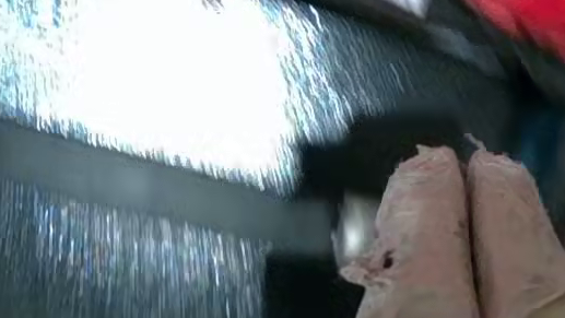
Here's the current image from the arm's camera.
Find the distance between the strap-like handle near <137, 185> and the camera.
1) 0.042 m
2) 0.294 m
3) 0.080 m
4) 0.153 m
2
What's the depth of the surface at <450, 95> in this frame?
1) 0.483 m
2) 0.298 m
3) 0.183 m
2
How far into the scene is the surface at <69, 191>, counting from the camera?
1) 1.015 m
2) 0.295 m
3) 0.547 m
2
How far off is the surface at <121, 306> from whoever took this picture?
1) 0.554 m
2) 0.299 m
2
quick q: the surface at <40, 25> under 0.2 m from the cam?
1) Yes
2) No
2
How far from the surface at <450, 95> is the strap-like handle near <137, 185>?
1) 0.134 m
2) 0.222 m
1
